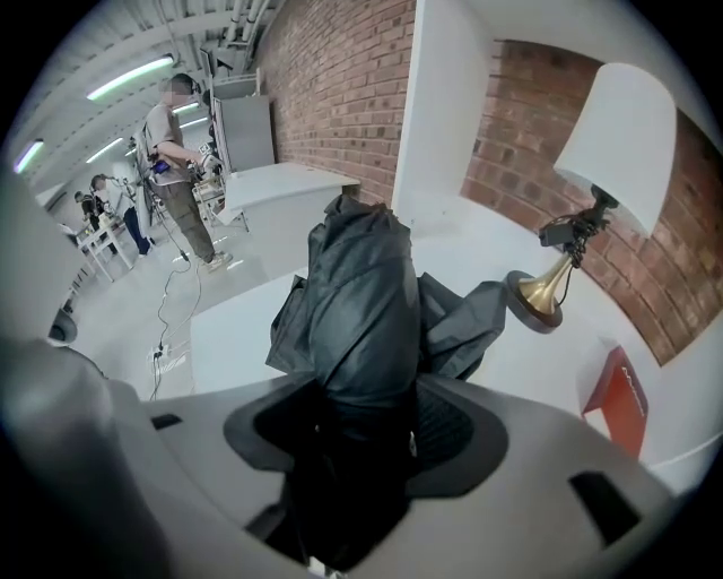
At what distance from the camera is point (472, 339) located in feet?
0.304

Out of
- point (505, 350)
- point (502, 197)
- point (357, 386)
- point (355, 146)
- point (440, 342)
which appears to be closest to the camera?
point (357, 386)

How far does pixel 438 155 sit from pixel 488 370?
35.5 cm

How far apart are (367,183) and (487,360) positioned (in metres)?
0.820

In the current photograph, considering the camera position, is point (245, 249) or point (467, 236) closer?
point (467, 236)

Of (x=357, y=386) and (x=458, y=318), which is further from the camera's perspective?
(x=458, y=318)

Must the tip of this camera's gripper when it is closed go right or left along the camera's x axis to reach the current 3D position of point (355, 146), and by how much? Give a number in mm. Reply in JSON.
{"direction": "left", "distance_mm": 44}

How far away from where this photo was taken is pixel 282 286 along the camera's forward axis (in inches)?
9.09

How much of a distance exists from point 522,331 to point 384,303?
0.261 m

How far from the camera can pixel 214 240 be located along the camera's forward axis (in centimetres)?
166.9

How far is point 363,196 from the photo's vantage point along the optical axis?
2.617 feet

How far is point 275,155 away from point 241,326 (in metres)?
2.287

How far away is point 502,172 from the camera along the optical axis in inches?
12.36

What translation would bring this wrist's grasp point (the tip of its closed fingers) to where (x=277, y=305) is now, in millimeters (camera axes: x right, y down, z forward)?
(-109, -32, 102)

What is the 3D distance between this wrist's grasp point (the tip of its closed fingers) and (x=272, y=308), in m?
0.153

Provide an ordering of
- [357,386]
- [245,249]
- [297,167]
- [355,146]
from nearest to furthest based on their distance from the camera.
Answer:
1. [357,386]
2. [355,146]
3. [297,167]
4. [245,249]

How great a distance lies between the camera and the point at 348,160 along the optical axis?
2.473 ft

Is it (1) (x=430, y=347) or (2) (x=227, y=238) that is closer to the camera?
(1) (x=430, y=347)

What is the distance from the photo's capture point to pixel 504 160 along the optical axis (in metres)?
0.293

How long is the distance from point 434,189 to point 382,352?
0.359 metres

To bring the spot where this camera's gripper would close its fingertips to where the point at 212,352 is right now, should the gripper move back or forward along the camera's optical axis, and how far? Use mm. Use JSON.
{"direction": "forward", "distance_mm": 47}

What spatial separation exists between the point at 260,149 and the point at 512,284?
2.335 meters

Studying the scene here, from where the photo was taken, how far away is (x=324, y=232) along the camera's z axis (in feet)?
0.318

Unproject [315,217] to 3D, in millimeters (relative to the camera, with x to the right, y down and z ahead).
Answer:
(-244, -350, 777)

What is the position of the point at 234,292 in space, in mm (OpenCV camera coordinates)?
(-1061, 21, 1182)

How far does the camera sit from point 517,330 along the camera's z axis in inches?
7.92

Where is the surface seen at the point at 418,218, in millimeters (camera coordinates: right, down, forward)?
(112, -151, 342)
